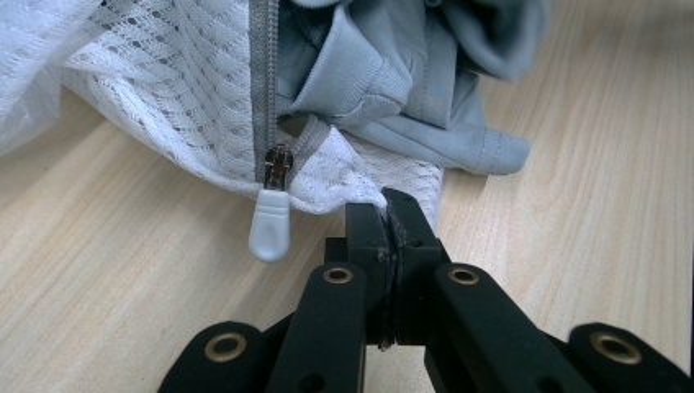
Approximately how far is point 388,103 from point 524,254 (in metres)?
0.08

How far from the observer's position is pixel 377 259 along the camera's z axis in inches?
3.03

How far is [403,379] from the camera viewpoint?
0.12 meters

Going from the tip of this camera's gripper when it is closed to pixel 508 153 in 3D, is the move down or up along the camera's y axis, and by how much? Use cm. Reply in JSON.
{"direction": "up", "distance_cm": 2.4}

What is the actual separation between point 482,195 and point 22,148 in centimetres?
17.5

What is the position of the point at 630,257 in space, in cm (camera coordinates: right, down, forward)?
(11.8, 2.5, 14.6)

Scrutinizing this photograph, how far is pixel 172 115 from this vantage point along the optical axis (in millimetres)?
104

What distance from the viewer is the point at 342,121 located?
0.11m

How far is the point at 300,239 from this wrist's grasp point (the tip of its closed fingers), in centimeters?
3.1

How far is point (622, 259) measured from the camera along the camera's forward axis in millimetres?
145

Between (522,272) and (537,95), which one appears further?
(537,95)

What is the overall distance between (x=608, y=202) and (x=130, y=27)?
196mm

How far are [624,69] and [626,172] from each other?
70 millimetres

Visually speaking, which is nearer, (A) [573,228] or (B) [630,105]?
(A) [573,228]

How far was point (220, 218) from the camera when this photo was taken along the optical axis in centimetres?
12.8

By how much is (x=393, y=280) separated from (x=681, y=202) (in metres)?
0.17

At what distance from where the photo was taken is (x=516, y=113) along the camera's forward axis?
169 millimetres

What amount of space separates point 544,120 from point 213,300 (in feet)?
0.54

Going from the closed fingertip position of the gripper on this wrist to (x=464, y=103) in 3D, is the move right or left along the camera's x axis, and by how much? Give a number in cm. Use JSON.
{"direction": "right", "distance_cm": 3.8}

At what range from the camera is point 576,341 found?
2.21 inches

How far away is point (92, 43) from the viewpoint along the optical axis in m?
0.11

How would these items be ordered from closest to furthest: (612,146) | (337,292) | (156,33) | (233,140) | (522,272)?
(337,292) → (233,140) → (156,33) → (522,272) → (612,146)

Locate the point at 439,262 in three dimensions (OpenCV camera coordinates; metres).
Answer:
(0.020, 0.014, 0.078)

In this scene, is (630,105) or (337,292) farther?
(630,105)

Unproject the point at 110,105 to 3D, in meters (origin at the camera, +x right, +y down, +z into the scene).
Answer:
(-0.076, -0.029, 0.114)

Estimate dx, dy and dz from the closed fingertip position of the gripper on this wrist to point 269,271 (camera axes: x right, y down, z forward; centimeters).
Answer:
(-3.6, 1.8, 0.9)

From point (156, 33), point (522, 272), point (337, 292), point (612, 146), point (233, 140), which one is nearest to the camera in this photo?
point (337, 292)
